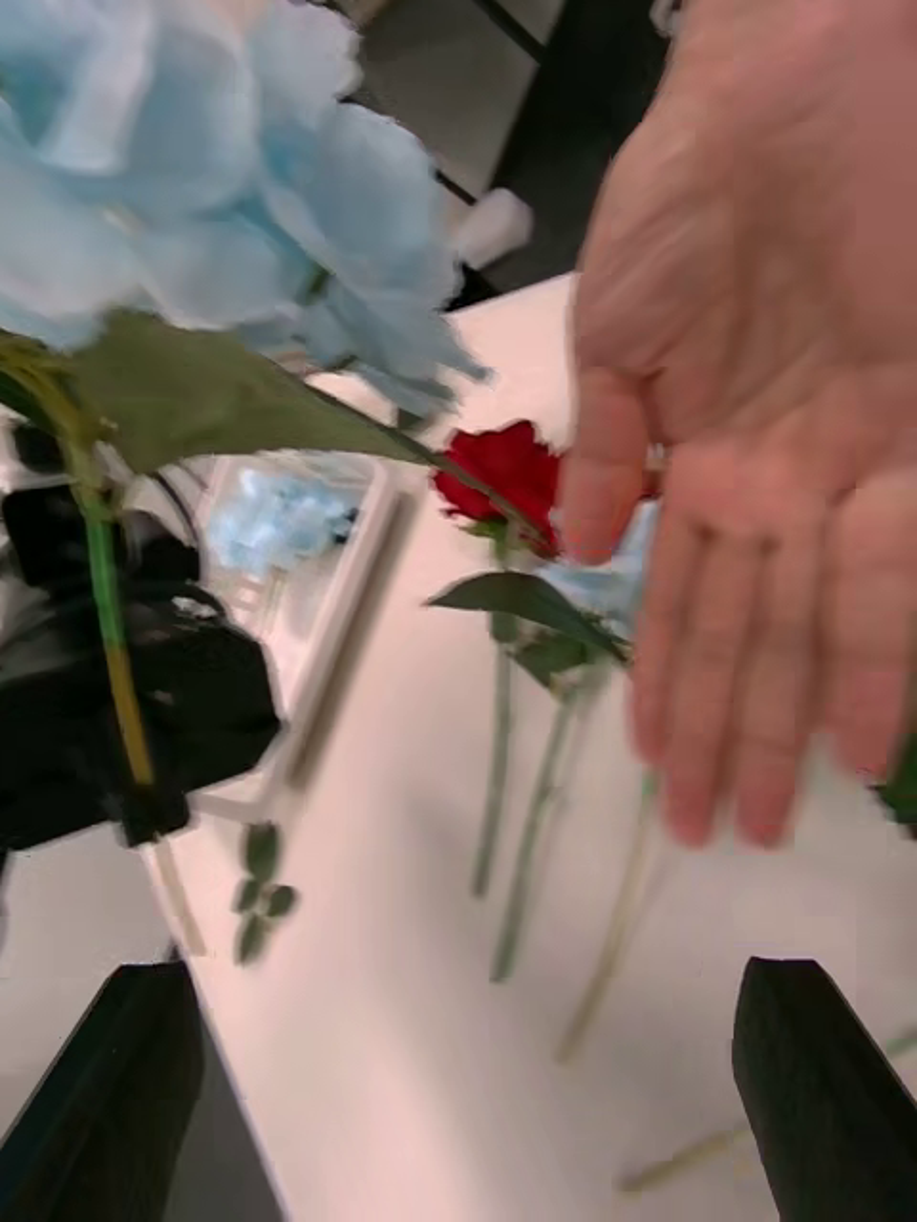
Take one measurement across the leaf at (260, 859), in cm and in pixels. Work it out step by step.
Physical size ≈ 5.3 cm
Opposite edges: (259, 880), (264, 823)
Size in pixels = √((264 − 259)² + (880 − 823)²) = 57 px
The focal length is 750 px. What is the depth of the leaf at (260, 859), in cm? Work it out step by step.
Distance from the camera = focal length × physical size ÷ size in pixels = 750 × 5.3 ÷ 57 = 69.7 cm
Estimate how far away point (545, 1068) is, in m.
0.378
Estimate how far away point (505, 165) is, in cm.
253.9
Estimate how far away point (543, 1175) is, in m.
0.358
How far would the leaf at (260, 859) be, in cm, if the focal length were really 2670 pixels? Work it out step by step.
Distance from the camera = focal length × physical size ÷ size in pixels = 2670 × 5.3 ÷ 57 = 248.3 cm
